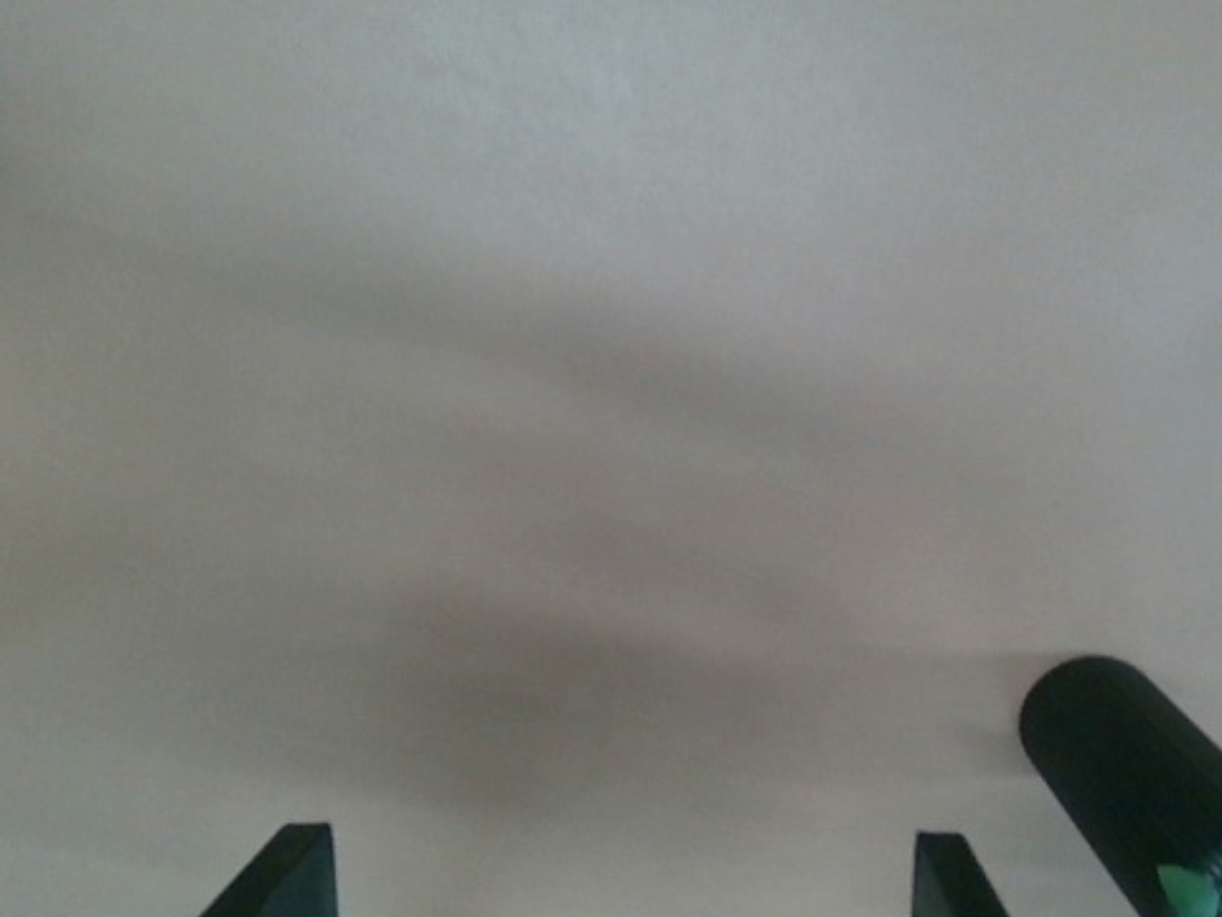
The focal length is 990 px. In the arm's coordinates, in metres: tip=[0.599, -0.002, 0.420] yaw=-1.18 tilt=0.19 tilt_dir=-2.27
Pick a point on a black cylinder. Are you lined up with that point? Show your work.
Black cylinder: at (1162, 806)
Where the gripper would land: (606, 394)
Offset right in the picture ≈ 0.279 m
Offset up in the picture ≈ -0.198 m
Picture right, in the arm's axes = (cos(yaw), sin(yaw)) = (cos(-1.18), sin(-1.18)) = (0.381, -0.925)
Picture up, in the arm's axes = (-sin(yaw), cos(yaw)) = (0.925, 0.381)
Move = offset right × picture right + offset up × picture up = 0.279 × (0.381, -0.925) + (-0.198) × (0.925, 0.381) = (-0.077, -0.334) m
Goal = tip + move = (0.599, -0.002) + (-0.077, -0.334) = (0.522, -0.336) m
Length of the move = √((-0.077)² + (-0.334)²) = 0.343 m
Lined up (within 0.02 m)? 0.343 ≥ 0.02, so no
